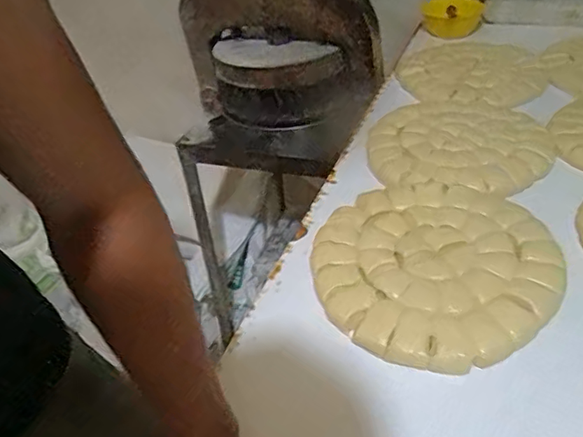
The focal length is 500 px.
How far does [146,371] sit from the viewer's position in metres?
0.447

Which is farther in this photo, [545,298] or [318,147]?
[318,147]

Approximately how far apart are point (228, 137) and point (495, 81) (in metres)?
0.609

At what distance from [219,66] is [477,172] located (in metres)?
0.636

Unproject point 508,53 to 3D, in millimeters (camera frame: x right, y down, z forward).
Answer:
(509, -389, 1125)

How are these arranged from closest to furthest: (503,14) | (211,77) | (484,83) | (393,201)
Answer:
(393,201) < (484,83) < (211,77) < (503,14)

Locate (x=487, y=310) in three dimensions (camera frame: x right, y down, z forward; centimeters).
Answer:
(23.3, 10.8, 55.6)

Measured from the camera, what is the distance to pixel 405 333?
0.550 meters

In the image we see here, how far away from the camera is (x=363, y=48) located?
1075mm

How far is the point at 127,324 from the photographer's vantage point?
1.422 ft

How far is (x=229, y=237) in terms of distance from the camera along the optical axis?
1.574m

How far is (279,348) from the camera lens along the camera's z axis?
599 mm

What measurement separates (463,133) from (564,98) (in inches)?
10.89

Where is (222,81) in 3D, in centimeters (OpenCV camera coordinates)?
(-14.2, -30.2, 118.2)

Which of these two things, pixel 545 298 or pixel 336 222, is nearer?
pixel 545 298

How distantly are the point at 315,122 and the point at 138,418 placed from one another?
68.5cm

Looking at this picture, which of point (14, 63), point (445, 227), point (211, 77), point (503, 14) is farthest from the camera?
point (503, 14)

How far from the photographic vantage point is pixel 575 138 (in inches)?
33.47

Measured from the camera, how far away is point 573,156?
0.794 meters

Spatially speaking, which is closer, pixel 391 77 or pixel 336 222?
pixel 336 222

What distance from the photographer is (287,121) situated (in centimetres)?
112.4

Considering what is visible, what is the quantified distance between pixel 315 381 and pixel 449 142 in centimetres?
49.4

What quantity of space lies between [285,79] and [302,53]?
2.68 inches
